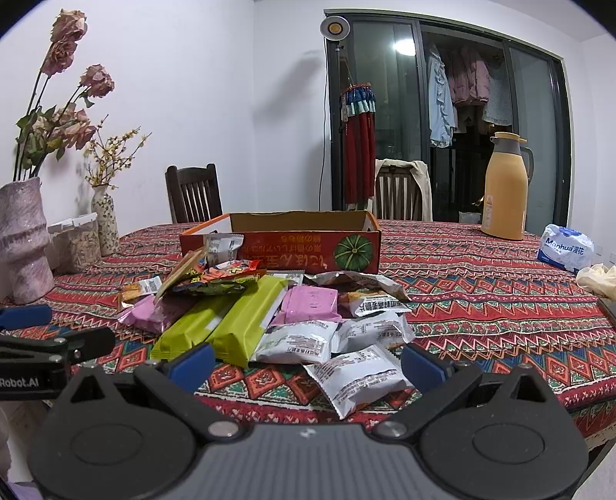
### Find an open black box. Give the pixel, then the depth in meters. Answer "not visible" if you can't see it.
not visible

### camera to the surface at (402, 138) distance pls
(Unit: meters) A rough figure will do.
2.0 metres

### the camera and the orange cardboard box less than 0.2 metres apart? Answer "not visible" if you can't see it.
no

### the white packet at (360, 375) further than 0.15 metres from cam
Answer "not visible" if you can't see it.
yes

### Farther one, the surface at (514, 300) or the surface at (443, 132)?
the surface at (443, 132)

